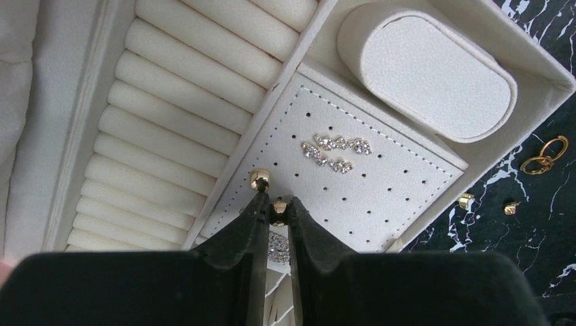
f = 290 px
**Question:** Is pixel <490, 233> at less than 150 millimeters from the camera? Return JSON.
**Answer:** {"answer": false}

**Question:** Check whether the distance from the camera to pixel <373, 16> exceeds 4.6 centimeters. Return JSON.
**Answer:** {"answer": true}

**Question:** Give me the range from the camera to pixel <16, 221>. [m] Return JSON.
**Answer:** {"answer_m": 0.144}

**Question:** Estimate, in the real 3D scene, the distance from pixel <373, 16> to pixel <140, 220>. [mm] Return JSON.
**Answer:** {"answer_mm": 152}

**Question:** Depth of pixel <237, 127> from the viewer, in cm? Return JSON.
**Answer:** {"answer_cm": 13.8}

